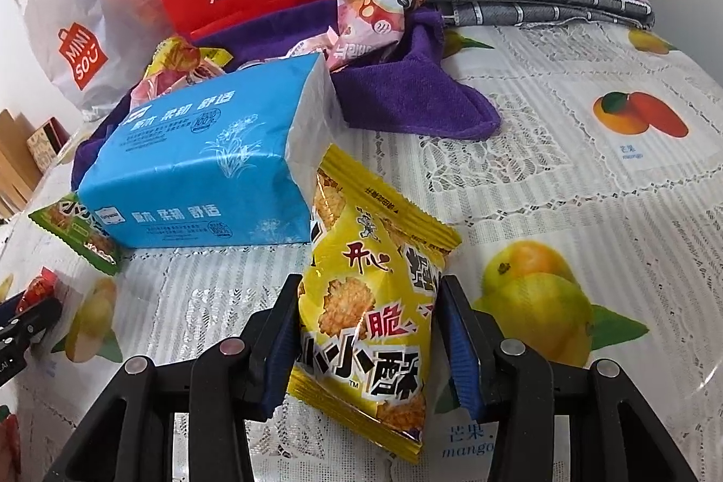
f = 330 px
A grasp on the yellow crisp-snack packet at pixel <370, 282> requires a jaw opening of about 40 millimetres.
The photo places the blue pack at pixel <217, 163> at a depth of 122 millimetres.
